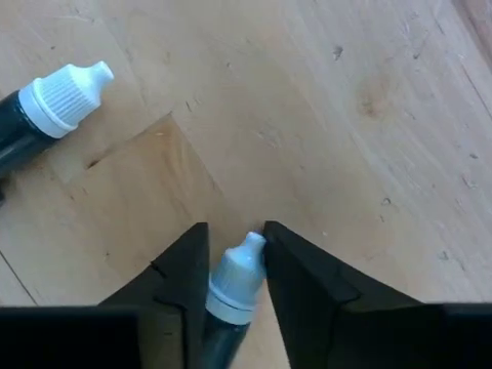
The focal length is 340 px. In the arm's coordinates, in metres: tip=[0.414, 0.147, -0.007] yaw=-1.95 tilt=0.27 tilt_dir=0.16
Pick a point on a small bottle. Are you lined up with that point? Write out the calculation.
Small bottle: pixel (232, 287)
Spot straight below the gripper: (244, 239)
Gap right in the picture ≈ -0.002 m
Gap up in the picture ≈ -0.011 m
Picture right, in the arm's axes = (cos(yaw), sin(yaw)) = (cos(-1.95), sin(-1.95)) = (-0.370, -0.929)
Picture up, in the arm's axes = (-sin(yaw), cos(yaw)) = (0.929, -0.370)
Move = gap right * picture right + gap up * picture up = -0.002 * (-0.370, -0.929) + (-0.011) * (0.929, -0.370) = (-0.009, 0.006) m
New position = tip + move = (0.414, 0.147) + (-0.009, 0.006) = (0.405, 0.153) m
Length of the move = sqrt((-0.009)^2 + 0.006^2) = 0.011 m
Lined up (within 0.02 m)? 0.011 < 0.02, so yes
